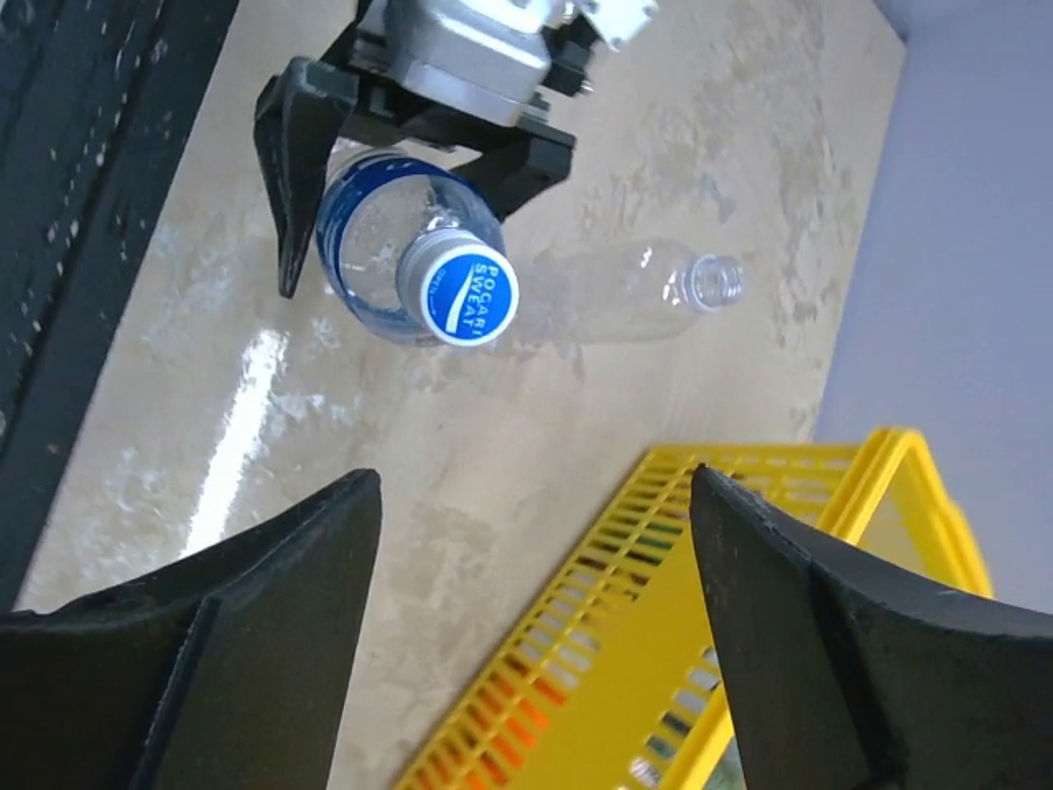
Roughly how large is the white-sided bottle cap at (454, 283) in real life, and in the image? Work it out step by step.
Actual size ≈ 3.7 cm
Opposite edges: (408, 247), (508, 326)
Size in the image = √((508 - 408)² + (326 - 247)²) = 127 px
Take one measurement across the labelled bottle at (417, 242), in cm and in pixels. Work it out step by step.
Actual size ≈ 6.2 cm
Opposite edges: (417, 160), (417, 344)
Size in the image = 344 - 160 = 184 px
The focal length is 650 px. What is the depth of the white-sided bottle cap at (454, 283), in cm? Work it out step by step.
Distance from the camera = focal length · actual size / size in the image = 650 · 3.7 / 127 = 18.9 cm
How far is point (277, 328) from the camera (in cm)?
42.3
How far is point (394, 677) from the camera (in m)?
0.49
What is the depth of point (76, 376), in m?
0.37
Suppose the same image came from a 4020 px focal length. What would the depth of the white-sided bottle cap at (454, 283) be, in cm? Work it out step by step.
Distance from the camera = focal length · actual size / size in the image = 4020 · 3.7 / 127 = 117.1 cm
